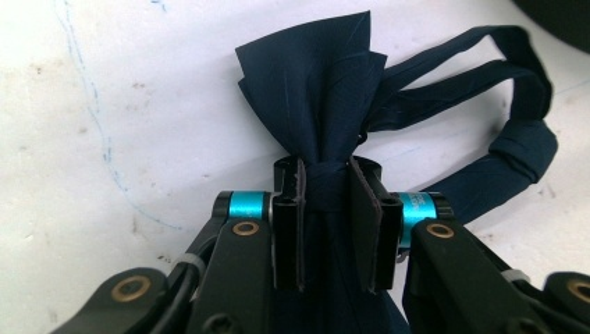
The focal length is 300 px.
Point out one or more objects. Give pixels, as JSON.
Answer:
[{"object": "navy bow tie", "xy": [313, 89]}]

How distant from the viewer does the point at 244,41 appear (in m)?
0.122

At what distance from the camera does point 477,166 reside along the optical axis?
99 millimetres

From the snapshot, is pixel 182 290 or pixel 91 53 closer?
pixel 182 290

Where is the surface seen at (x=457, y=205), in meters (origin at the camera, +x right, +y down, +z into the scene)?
(0.052, 0.012, 0.097)

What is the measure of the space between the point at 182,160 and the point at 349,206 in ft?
0.217

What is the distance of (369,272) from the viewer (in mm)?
74

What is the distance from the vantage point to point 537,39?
0.428 ft

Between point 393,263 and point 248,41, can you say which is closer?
point 393,263

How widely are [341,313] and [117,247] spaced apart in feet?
0.272

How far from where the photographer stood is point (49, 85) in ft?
0.377

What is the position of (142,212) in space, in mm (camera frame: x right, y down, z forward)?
(-56, 17, 111)

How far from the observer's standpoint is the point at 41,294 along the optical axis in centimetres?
10.5

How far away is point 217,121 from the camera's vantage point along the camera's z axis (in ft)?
0.384

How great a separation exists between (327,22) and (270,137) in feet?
0.150

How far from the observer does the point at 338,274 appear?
7.9cm

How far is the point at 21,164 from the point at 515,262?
0.628 feet

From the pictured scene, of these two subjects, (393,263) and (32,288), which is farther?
(32,288)
